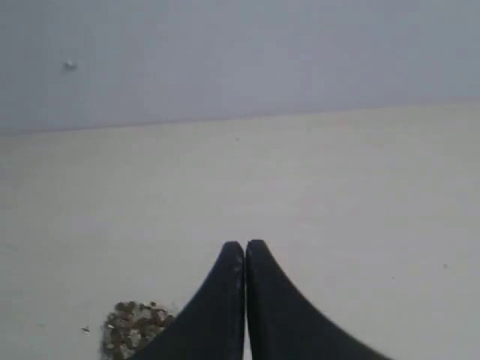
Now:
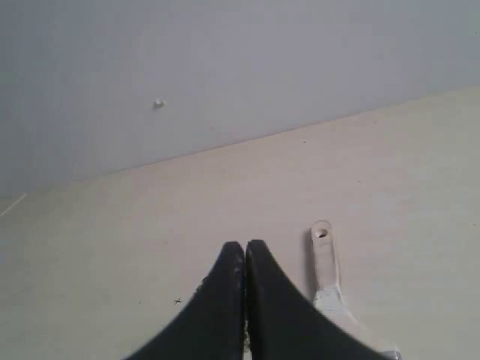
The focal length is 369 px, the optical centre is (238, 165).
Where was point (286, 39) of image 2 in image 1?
[231, 26]
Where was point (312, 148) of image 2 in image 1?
[244, 151]
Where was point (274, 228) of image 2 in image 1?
[196, 248]
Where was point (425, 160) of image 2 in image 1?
[353, 189]
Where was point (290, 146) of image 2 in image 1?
[222, 143]
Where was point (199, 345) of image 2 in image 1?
on the gripper
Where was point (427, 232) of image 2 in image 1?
[347, 279]
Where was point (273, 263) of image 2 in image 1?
on the gripper
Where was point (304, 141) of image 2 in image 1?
[236, 140]
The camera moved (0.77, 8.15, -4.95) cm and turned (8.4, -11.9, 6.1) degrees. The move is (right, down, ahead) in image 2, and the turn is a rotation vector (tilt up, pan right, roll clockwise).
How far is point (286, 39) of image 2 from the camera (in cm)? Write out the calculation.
In image 1: (231, 26)
Lens distortion: small
With the camera's turn undone = (231, 26) rotated by (-8.4, 11.9, -6.1) degrees = (295, 81)
Parallax in y = 81 - 39 = 42 px
Pixels from centre = 81 - 165 = -84 px
Depth = (focal length × move down - pixels from centre × move ahead) / parallax = (369 × 8.15 - (-84) × (-4.95)) / 42 = (3007.35 - 415.8) / 42 = 2591.55 / 42 = 61.7 cm
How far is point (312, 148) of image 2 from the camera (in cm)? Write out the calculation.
In image 1: (244, 151)
Lens distortion: small
With the camera's turn undone = (244, 151) rotated by (-8.4, 11.9, -6.1) degrees = (324, 201)
Parallax in y = 201 - 148 = 53 px
Pixels from centre = 201 - 165 = 36 px
Depth = (focal length × move down - pixels from centre × move ahead) / parallax = (369 × 8.15 - 36 × (-4.95)) / 53 = (3007.35 - (-178.2)) / 53 = 3185.55 / 53 = 60.1 cm
